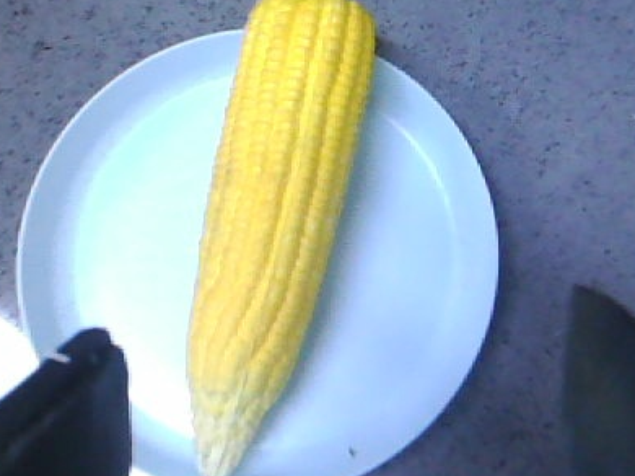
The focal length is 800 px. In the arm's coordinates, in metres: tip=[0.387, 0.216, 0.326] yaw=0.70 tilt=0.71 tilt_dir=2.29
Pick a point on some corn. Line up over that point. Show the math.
Corn: at (287, 145)
Where the gripper would land: (362, 426)
Offset right in the image ≈ -0.023 m
Offset up in the image ≈ 0.090 m
Image right, in the arm's axes = (cos(yaw), sin(yaw)) = (cos(0.70), sin(0.70)) = (0.765, 0.644)
Image up, in the arm's axes = (-sin(yaw), cos(yaw)) = (-0.644, 0.765)
Move = offset right × image right + offset up × image up = -0.023 × (0.765, 0.644) + 0.090 × (-0.644, 0.765) = (-0.076, 0.054) m
Target = tip + move = (0.387, 0.216) + (-0.076, 0.054) = (0.311, 0.270) m
Length of the move = √((-0.076)² + 0.054²) = 0.093 m
Lined up before the move (within 0.02 m)? 0.093 ≥ 0.02, so no
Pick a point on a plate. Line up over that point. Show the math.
Plate: at (118, 196)
Where the gripper would land: (362, 426)
Offset right in the image ≈ -0.096 m
Offset up in the image ≈ 0.090 m
Image right, in the arm's axes = (cos(yaw), sin(yaw)) = (cos(0.70), sin(0.70)) = (0.765, 0.644)
Image up, in the arm's axes = (-sin(yaw), cos(yaw)) = (-0.644, 0.765)
Move = offset right × image right + offset up × image up = -0.096 × (0.765, 0.644) + 0.090 × (-0.644, 0.765) = (-0.131, 0.007) m
Target = tip + move = (0.387, 0.216) + (-0.131, 0.007) = (0.256, 0.223) m
Length of the move = √((-0.131)² + 0.007²) = 0.131 m
Lined up before the move (within 0.02 m)? 0.131 ≥ 0.02, so no
